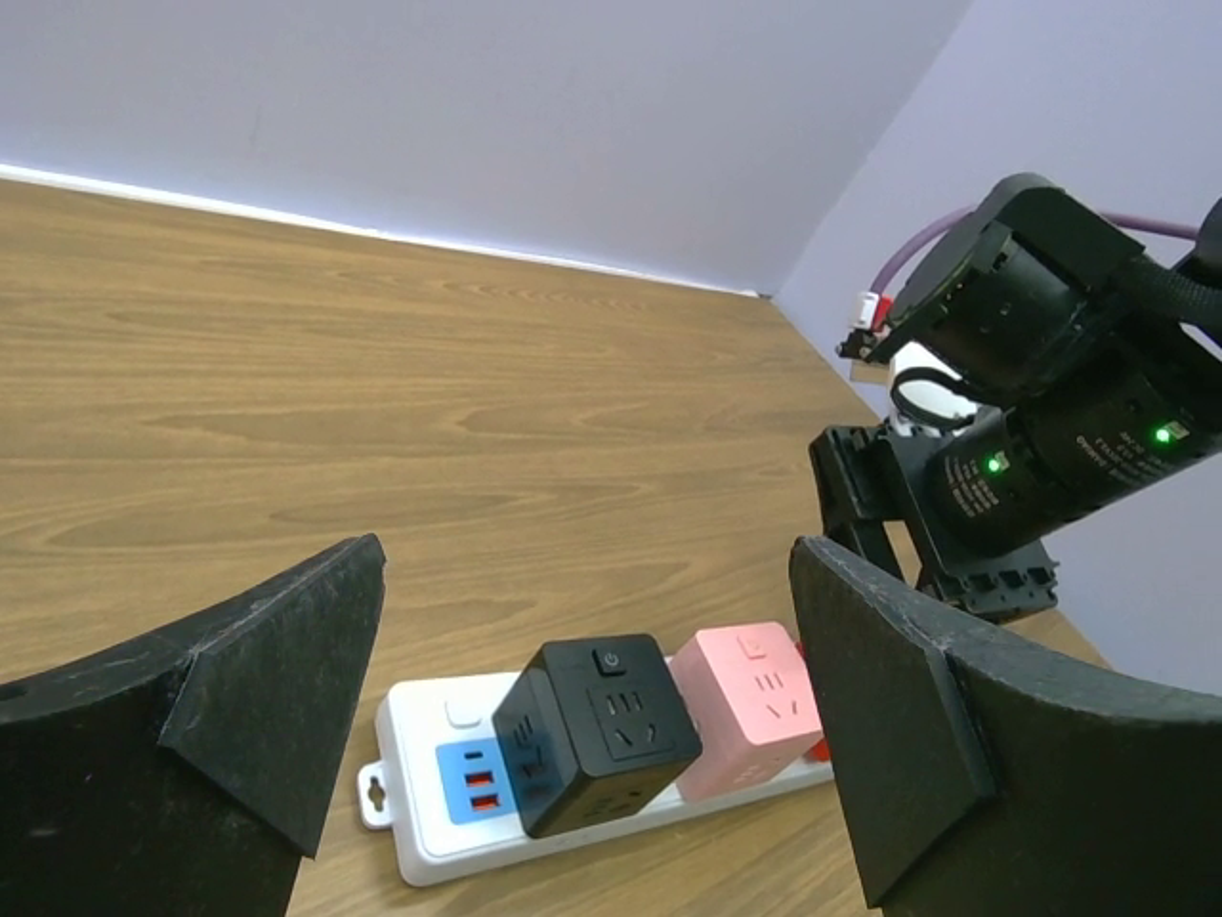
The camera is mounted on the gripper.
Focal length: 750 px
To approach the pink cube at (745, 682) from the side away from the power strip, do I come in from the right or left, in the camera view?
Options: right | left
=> right
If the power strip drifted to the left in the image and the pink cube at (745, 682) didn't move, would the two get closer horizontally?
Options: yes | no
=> no
